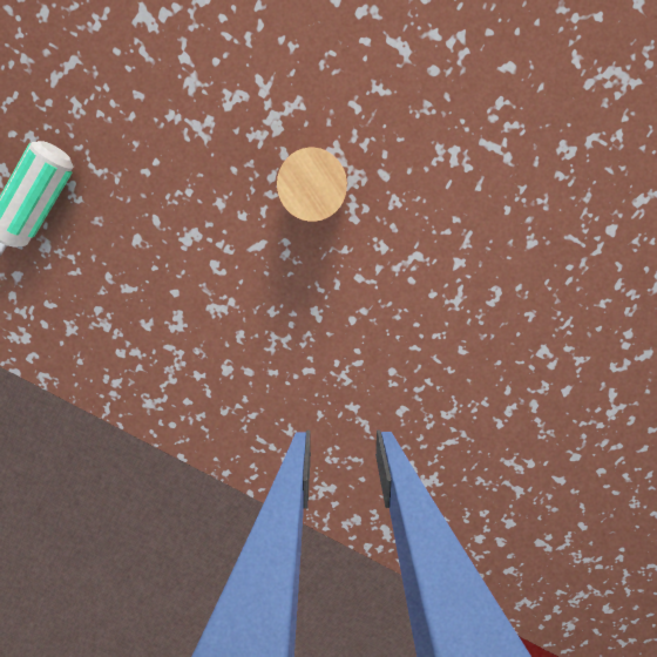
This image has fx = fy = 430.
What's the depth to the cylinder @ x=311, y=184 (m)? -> 0.206 meters.
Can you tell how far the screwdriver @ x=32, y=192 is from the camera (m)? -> 0.228 meters.
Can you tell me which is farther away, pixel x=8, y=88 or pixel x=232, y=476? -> Pixel x=232, y=476.
